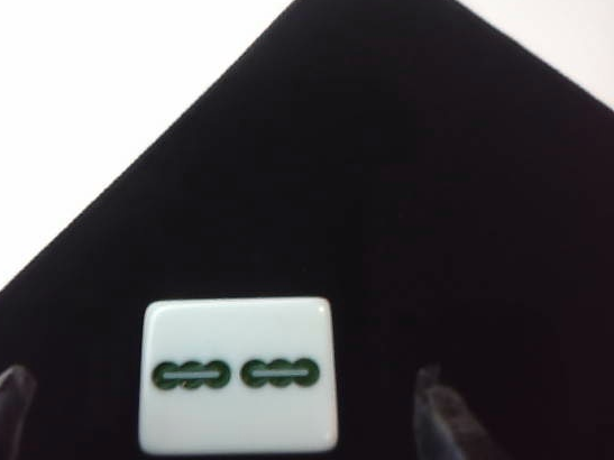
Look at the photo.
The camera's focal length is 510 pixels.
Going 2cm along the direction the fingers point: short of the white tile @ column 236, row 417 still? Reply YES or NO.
NO
